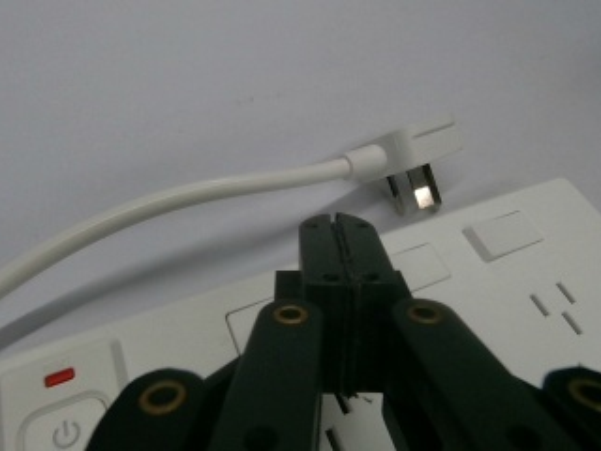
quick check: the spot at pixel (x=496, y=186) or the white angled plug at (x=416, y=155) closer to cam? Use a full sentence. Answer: Of the white angled plug at (x=416, y=155) and the spot at pixel (x=496, y=186), the one nearer the lens is the white angled plug at (x=416, y=155).
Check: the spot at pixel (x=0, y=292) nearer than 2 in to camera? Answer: no
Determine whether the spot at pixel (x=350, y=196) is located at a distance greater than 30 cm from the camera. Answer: no
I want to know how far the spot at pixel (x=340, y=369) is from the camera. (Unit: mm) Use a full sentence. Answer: The spot at pixel (x=340, y=369) sits 80 mm from the camera.
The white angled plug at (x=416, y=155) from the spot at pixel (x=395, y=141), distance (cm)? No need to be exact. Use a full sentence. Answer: The white angled plug at (x=416, y=155) and the spot at pixel (x=395, y=141) sit about 1 cm from each other.
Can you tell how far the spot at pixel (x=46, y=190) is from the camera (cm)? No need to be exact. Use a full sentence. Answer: The spot at pixel (x=46, y=190) lies at roughly 16 cm from the camera.
